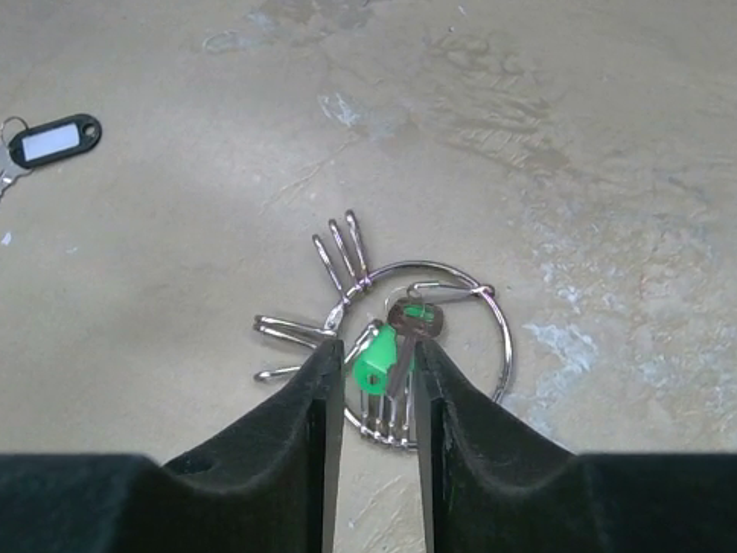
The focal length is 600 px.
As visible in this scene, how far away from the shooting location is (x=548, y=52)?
30.1 cm

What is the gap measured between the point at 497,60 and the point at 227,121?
141mm

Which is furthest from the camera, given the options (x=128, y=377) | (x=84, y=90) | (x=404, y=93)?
(x=84, y=90)

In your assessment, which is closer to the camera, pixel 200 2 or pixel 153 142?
pixel 153 142

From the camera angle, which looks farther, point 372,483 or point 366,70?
point 366,70

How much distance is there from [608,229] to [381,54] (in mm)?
145

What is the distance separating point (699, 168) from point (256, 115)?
21.8 centimetres

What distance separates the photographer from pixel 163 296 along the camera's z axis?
0.952 ft

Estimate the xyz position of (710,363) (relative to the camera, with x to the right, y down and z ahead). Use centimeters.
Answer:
(14.8, 3.8, 25.2)

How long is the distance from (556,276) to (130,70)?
0.248m

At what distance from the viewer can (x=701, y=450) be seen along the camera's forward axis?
0.244 m

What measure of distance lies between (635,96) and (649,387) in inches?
5.54

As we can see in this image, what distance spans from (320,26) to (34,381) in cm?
23.0

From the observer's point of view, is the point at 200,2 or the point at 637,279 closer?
the point at 637,279

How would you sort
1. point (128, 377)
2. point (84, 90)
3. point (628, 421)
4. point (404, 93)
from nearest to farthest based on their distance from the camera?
1. point (628, 421)
2. point (128, 377)
3. point (404, 93)
4. point (84, 90)

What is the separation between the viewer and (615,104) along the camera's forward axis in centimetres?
28.9

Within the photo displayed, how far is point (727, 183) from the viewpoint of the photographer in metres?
0.272

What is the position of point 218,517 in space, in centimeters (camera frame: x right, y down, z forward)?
(-1.2, 1.9, 4.6)

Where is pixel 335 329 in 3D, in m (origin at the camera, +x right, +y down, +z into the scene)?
(-0.015, 0.025, 0.275)

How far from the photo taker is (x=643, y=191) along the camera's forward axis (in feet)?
0.906

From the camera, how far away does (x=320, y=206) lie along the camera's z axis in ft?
0.961

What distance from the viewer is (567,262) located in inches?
10.69

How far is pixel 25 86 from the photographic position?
1.091 feet
